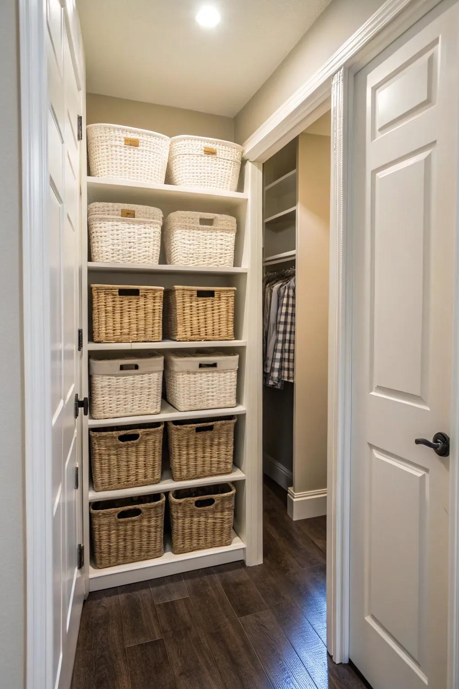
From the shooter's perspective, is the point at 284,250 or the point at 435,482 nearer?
the point at 435,482

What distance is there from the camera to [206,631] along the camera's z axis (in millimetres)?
1857

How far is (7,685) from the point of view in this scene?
870 millimetres

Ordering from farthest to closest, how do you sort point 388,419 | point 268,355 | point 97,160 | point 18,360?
point 268,355 → point 97,160 → point 388,419 → point 18,360

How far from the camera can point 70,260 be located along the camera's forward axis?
60.7 inches

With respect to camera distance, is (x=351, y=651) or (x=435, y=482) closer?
(x=435, y=482)

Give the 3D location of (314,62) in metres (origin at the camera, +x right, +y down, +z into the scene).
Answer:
(0.34, -1.14, 1.74)

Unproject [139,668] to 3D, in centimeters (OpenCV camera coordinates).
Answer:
(-35, 126, 166)

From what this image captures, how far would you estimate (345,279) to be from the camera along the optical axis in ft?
5.28

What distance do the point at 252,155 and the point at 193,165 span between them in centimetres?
33

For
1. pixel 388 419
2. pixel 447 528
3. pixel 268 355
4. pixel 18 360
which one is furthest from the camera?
pixel 268 355

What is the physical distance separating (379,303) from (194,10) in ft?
4.41

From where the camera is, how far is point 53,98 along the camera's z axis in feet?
3.58

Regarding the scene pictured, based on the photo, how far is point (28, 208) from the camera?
0.85 metres

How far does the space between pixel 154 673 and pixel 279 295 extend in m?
2.28

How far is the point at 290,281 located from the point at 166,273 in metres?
0.94

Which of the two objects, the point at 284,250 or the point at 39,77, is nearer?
the point at 39,77

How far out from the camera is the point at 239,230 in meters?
2.48

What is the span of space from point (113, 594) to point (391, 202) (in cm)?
215

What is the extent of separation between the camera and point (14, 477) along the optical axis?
34.3 inches

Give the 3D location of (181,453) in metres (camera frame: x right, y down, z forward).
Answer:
(-0.25, 0.58, 2.27)

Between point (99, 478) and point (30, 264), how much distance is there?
154 centimetres

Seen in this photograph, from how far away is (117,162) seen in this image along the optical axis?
2072 mm
